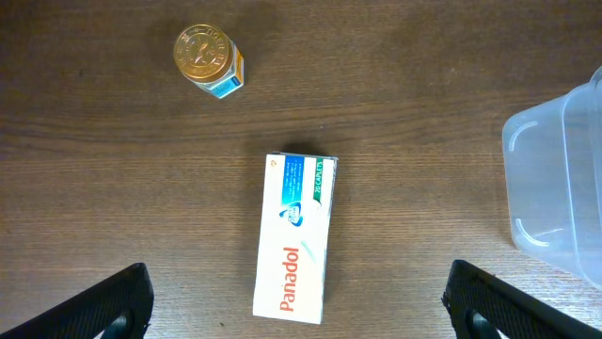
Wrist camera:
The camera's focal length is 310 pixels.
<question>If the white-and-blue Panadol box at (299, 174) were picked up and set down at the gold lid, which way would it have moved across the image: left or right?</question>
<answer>left</answer>
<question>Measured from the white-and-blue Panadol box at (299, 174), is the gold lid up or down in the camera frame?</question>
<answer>up</answer>
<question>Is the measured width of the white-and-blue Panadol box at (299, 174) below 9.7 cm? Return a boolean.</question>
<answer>true</answer>
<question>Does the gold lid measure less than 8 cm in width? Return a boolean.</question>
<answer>true</answer>
